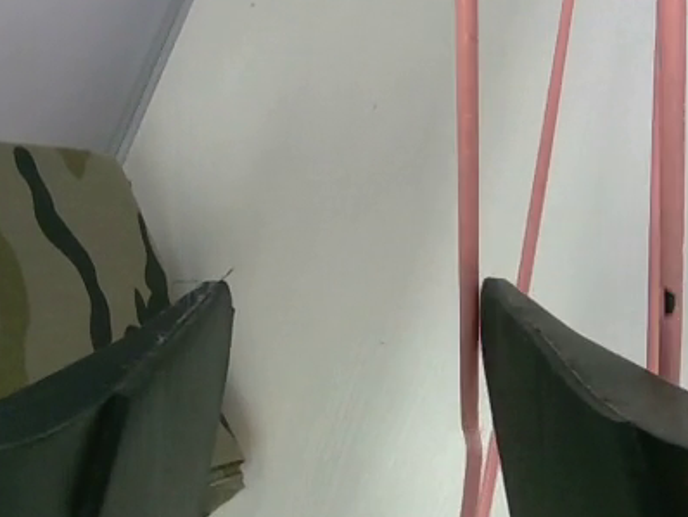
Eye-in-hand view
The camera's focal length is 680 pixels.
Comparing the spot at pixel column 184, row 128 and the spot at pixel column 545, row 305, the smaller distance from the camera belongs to the spot at pixel column 545, row 305.
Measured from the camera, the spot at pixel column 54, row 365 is 0.36 meters away.
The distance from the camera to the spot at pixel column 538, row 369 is 0.11 meters.
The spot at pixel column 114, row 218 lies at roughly 0.45 meters from the camera.
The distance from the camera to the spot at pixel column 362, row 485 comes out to 0.46 meters.
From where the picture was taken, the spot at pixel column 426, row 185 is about 0.47 meters away.
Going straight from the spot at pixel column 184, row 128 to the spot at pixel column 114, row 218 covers 0.14 meters.
